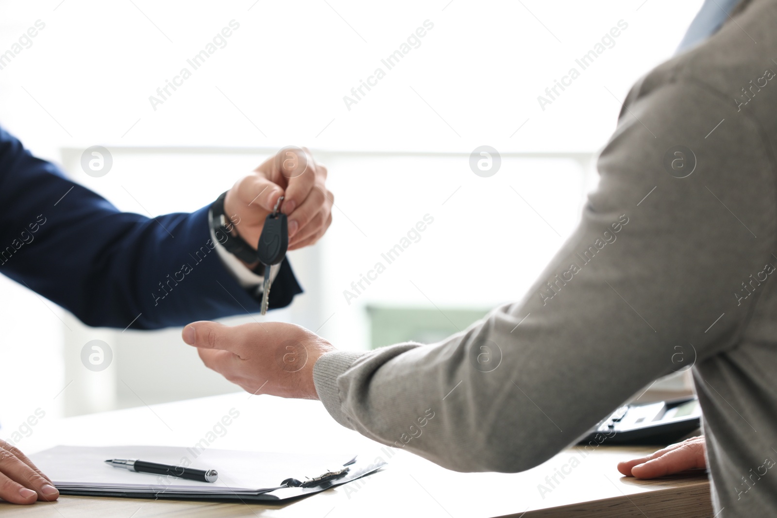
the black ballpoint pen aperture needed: 1.1 cm
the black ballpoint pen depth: 95.7 cm
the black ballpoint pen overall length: 11.8 cm
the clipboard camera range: 98.2 cm
